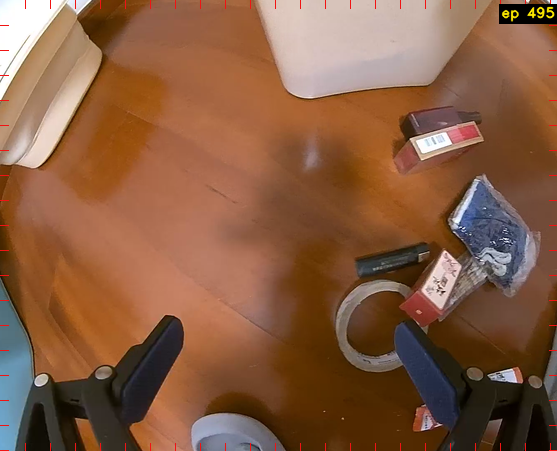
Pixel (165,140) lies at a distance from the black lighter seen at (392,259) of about 31.4 centimeters.
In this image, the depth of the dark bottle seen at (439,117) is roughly 22.1 centimeters.
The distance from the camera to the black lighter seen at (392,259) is 23.0 centimeters.
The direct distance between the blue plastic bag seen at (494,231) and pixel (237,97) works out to 35.2 centimeters.
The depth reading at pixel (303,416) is 24.6 centimeters.
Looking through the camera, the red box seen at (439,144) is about 20.1 centimeters away.
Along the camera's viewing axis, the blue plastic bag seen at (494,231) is 20.8 centimeters out.
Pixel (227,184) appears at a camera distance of 29.2 centimeters.
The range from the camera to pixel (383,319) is 24.4 centimeters.
